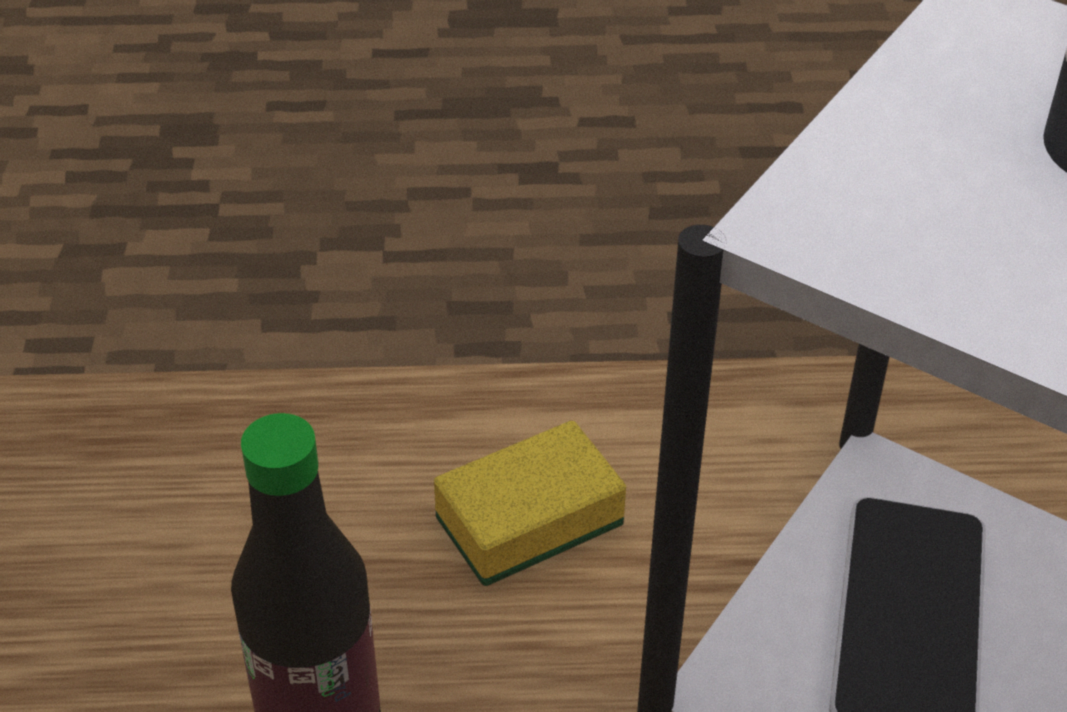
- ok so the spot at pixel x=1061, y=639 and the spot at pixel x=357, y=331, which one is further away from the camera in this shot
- The spot at pixel x=357, y=331
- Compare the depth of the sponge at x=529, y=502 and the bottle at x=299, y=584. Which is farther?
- The sponge
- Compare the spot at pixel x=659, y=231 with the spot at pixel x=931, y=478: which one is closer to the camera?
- The spot at pixel x=931, y=478
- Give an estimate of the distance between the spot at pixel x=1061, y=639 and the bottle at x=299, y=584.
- 16.1 inches
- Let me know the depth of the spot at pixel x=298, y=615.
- 28.6 inches
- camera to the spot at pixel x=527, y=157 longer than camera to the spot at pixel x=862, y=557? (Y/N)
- Y
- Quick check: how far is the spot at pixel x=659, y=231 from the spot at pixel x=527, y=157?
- 10.5 inches
